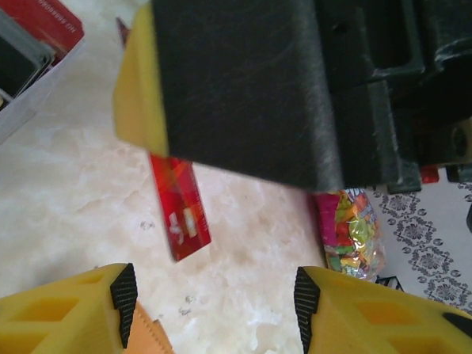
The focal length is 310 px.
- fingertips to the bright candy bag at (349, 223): 363mm.
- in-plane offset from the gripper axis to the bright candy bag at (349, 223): Right by 176mm, down by 174mm.
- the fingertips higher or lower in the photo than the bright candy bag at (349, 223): Lower.
